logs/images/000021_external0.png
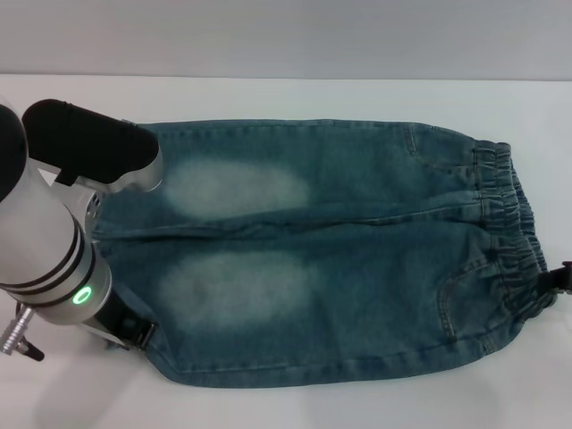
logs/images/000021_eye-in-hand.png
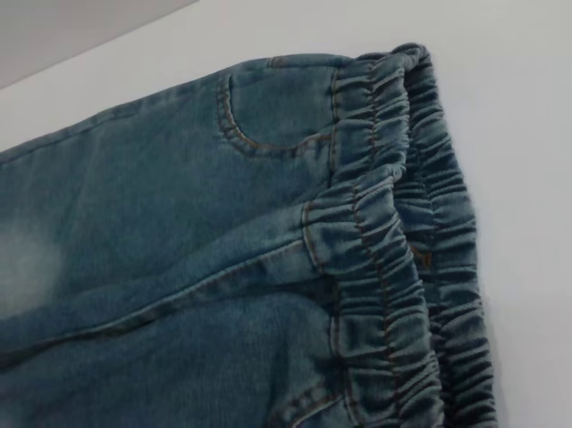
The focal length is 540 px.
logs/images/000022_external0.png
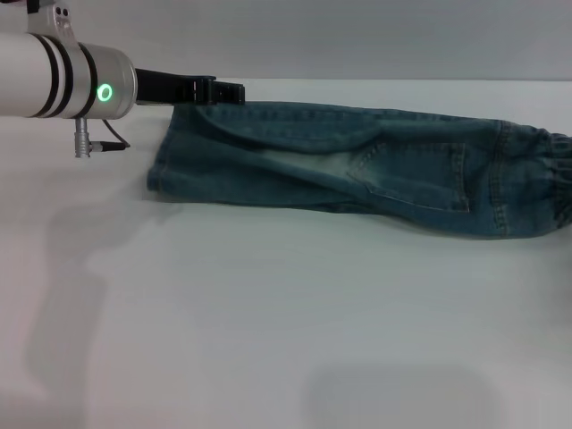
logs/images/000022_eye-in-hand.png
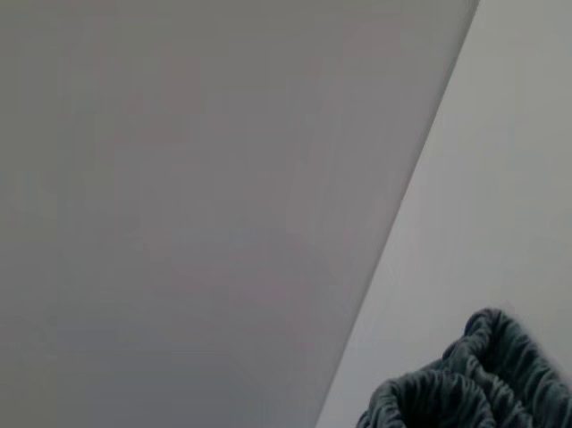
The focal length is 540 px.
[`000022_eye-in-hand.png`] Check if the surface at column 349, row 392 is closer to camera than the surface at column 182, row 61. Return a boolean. false
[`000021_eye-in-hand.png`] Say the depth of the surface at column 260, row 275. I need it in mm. 258 mm
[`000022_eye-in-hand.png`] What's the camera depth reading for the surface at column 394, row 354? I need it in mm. 352 mm
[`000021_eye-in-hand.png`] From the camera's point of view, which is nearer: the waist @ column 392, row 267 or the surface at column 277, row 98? the waist @ column 392, row 267
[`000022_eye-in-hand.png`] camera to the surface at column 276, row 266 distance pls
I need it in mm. 384 mm
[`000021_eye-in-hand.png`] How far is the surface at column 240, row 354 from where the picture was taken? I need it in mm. 245 mm
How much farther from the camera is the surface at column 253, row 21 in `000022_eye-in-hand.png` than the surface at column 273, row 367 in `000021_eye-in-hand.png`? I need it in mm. 88 mm
